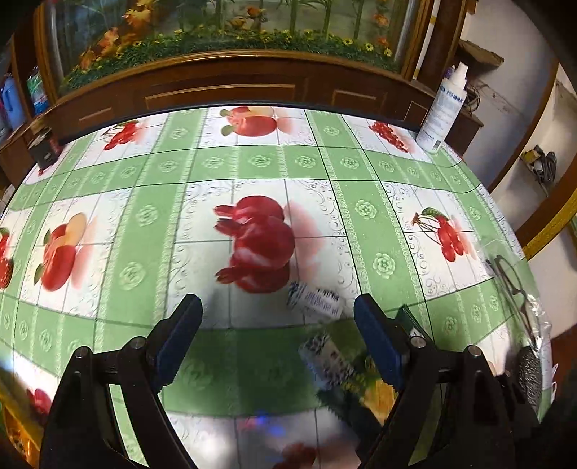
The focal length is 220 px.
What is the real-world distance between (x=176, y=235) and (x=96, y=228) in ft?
0.302

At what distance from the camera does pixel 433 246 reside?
182mm

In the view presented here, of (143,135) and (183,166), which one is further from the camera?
(143,135)

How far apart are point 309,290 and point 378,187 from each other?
0.141 m

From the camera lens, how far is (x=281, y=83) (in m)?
0.797

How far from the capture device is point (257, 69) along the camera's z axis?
2.382 feet

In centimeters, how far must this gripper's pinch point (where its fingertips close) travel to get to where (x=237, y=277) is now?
3.6

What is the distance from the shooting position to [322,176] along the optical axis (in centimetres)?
21.9

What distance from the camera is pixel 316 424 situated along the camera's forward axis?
10.0 cm

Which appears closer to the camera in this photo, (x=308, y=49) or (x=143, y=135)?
(x=143, y=135)

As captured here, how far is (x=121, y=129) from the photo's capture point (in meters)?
0.252

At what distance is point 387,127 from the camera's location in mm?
312

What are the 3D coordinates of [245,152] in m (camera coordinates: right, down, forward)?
(-0.034, -0.092, 0.229)

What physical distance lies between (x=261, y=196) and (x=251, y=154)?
0.065m

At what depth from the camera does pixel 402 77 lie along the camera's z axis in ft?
2.530

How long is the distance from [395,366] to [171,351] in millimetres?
85

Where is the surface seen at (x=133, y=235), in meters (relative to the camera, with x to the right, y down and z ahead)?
(-0.123, -0.001, 0.161)

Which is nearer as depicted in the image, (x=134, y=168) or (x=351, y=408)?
(x=351, y=408)

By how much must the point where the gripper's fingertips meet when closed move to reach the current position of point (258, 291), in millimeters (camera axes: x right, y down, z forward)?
(-13, 3, 18)

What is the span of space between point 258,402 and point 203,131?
28.6cm

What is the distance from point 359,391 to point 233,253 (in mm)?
132

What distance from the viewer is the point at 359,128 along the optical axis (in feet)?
0.946

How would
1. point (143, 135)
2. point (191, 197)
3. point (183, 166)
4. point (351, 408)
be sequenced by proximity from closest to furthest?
point (351, 408), point (191, 197), point (183, 166), point (143, 135)

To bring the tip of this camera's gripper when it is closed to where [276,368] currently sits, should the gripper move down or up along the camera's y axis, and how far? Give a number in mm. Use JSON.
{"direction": "down", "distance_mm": 47}

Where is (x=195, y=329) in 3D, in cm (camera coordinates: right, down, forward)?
(-4.1, 4.7, 10.0)

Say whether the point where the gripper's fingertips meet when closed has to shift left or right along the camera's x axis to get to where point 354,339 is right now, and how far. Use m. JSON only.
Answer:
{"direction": "right", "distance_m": 0.053}

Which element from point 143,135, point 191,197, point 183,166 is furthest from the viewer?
point 143,135
